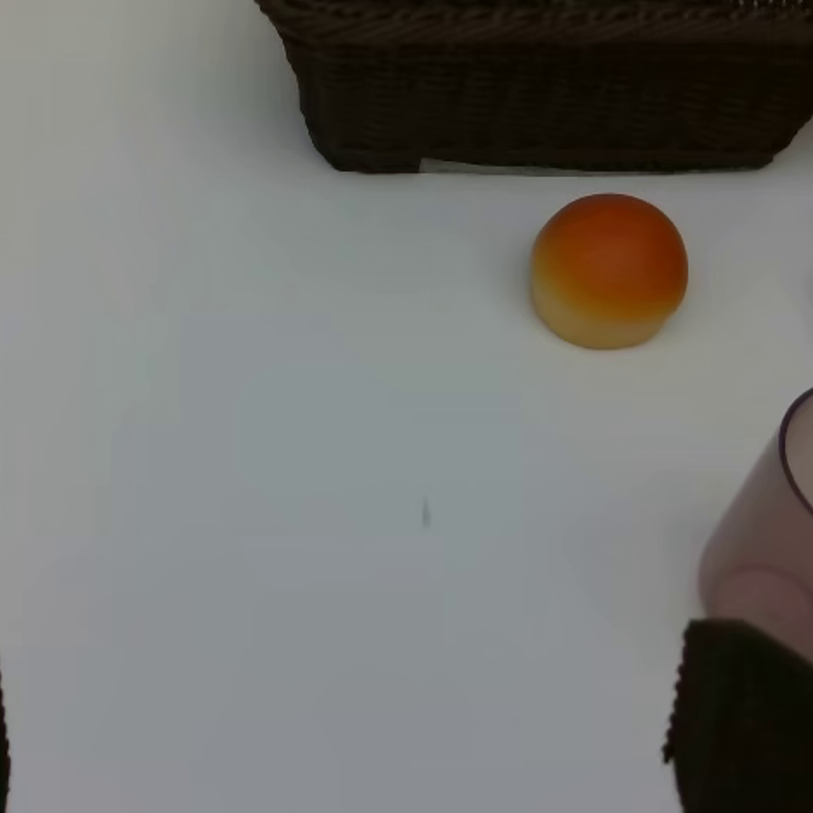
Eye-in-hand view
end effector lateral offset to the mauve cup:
right 5.4 in
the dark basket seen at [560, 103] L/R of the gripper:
right
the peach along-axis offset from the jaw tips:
12.8 in
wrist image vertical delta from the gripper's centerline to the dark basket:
up 0.5 in
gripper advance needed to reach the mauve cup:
6.6 in
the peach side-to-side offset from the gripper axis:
right 4.9 in
